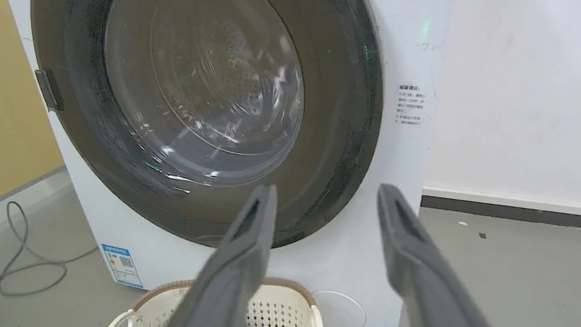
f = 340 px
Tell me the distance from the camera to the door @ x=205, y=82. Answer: ~50.7 centimetres
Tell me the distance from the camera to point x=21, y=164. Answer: ~108.2 centimetres
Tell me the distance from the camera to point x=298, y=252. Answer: ~53.7 centimetres
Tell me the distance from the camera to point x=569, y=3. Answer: ~66.9 centimetres
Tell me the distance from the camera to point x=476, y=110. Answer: ~82.1 centimetres
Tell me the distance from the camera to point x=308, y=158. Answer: ~42.2 centimetres
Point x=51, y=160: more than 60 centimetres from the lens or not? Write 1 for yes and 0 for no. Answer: 1
